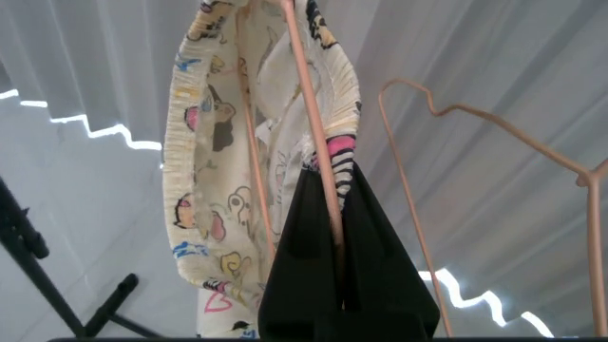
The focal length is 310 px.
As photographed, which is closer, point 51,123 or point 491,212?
point 491,212

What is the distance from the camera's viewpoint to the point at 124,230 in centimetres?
110.1

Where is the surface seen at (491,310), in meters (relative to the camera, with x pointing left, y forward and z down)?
(-0.778, 1.250, 0.574)

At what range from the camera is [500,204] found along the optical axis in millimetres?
982

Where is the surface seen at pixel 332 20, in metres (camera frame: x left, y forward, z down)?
(-0.077, 0.758, -0.369)

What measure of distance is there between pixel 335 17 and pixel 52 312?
3.794 ft

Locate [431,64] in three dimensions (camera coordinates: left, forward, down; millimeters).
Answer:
(-321, 759, -262)

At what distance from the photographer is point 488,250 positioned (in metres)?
1.123

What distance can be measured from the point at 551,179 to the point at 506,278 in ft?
1.688

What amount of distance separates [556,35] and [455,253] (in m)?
0.816

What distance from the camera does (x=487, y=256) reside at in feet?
3.750

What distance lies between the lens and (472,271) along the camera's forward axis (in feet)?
3.992

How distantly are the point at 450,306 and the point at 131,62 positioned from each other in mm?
1490

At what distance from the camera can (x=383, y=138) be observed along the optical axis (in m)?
0.951

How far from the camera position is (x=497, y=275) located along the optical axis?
46.72 inches

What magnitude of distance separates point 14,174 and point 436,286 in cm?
168.0

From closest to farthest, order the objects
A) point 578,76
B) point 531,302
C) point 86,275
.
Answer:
1. point 578,76
2. point 86,275
3. point 531,302

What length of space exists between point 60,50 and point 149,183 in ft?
1.854

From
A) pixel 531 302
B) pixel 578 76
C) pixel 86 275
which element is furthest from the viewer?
pixel 531 302

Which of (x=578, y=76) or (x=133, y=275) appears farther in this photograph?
(x=133, y=275)

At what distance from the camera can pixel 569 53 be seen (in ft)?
2.181

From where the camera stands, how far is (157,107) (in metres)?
1.158
